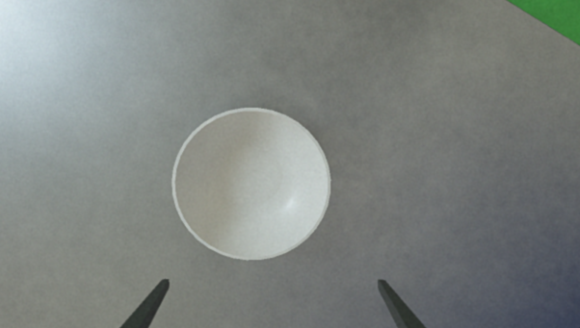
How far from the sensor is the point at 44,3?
348 millimetres

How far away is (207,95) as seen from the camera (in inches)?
14.95

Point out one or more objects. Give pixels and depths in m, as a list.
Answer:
- bowl (250,184): 0.401 m

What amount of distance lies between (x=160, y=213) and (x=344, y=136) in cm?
22.1

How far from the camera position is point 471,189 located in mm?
423

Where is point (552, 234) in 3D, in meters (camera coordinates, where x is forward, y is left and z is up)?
(0.442, -0.303, -0.080)

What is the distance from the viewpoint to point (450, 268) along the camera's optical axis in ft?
1.459

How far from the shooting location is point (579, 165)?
0.424 metres

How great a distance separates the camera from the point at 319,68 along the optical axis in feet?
1.248

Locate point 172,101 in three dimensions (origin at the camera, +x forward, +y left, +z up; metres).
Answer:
(0.379, 0.124, 0.066)

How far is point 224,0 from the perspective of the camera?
0.359 metres

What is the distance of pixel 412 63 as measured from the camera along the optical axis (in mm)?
386
